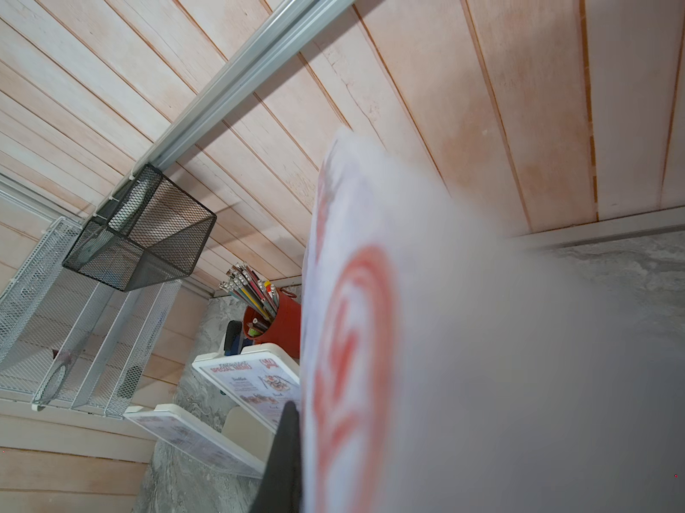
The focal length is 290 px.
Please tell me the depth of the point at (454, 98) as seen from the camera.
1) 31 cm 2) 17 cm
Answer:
1
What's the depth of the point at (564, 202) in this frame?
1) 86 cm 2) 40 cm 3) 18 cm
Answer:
2
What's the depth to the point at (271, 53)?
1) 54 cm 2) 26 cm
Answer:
2
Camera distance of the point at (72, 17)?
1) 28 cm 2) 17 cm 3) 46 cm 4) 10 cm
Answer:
1
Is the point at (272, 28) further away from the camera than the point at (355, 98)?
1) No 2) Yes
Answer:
1
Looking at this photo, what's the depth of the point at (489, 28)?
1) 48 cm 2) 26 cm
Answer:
2
